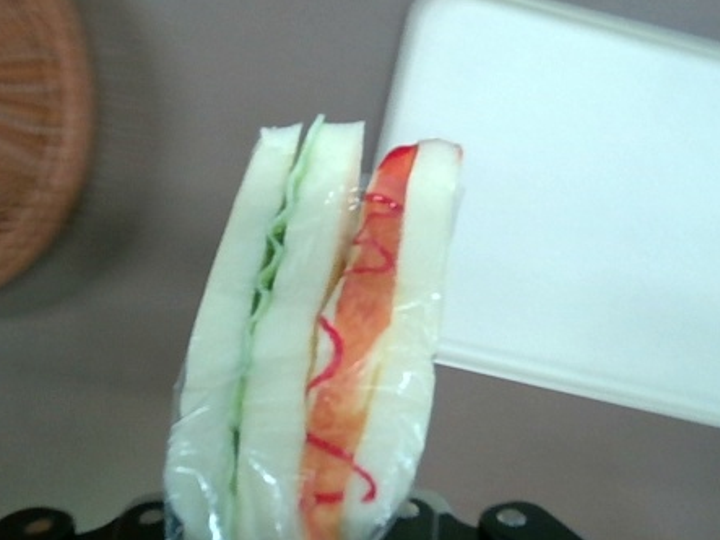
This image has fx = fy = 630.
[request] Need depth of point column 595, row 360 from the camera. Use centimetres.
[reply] Somewhere near 48.4 cm.
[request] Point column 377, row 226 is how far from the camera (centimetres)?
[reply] Close to 15.4 cm.
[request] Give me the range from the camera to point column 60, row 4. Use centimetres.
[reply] That's 39.0 cm.
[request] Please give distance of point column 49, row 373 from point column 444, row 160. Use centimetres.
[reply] That's roughly 44.1 cm.
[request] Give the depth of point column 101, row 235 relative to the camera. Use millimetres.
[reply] It's roughly 476 mm from the lens.
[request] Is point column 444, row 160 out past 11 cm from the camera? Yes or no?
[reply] Yes
